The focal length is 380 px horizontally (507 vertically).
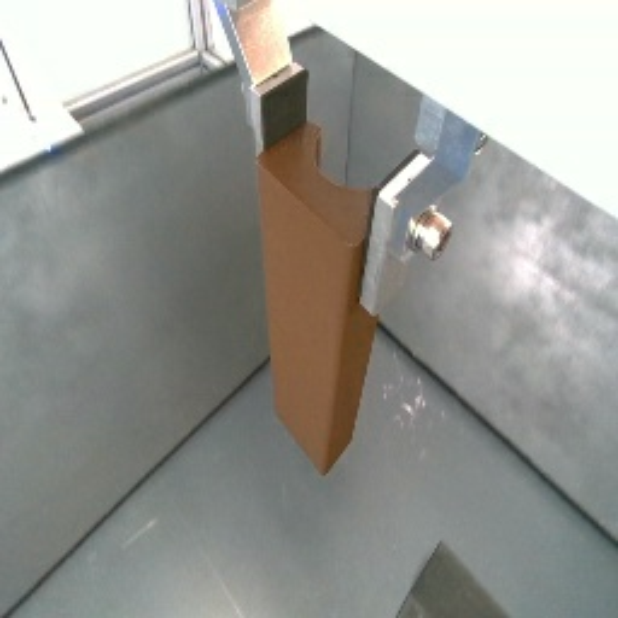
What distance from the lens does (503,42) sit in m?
0.064

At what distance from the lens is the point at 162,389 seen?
0.340m

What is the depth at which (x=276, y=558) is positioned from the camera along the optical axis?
31.0 centimetres

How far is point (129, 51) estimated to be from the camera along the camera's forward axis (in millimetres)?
748

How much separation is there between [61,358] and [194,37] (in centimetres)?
68.7

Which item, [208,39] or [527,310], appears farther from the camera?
[208,39]

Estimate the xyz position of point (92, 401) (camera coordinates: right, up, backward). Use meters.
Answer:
(-0.172, -0.056, -0.310)

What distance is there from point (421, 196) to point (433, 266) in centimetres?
31.2

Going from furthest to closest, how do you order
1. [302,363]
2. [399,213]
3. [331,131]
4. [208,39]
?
[208,39] > [331,131] > [302,363] > [399,213]

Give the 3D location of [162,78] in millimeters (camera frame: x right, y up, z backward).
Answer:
(-285, 359, -769)

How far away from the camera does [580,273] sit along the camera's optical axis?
34.0 cm

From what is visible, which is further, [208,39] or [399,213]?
[208,39]

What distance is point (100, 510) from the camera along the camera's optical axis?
312 millimetres

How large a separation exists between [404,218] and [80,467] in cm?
30.9

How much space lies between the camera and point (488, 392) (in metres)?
0.368

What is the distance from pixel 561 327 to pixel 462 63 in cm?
34.5

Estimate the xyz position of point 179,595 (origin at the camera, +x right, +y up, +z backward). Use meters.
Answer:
(-0.096, -0.167, -0.295)

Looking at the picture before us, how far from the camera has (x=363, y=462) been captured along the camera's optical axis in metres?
0.354

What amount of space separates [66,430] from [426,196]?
12.19 inches

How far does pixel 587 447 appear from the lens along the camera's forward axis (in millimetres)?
329

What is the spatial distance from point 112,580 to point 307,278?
27.5cm

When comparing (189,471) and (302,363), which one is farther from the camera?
(189,471)

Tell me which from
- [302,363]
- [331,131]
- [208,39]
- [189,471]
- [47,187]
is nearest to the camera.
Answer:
[302,363]
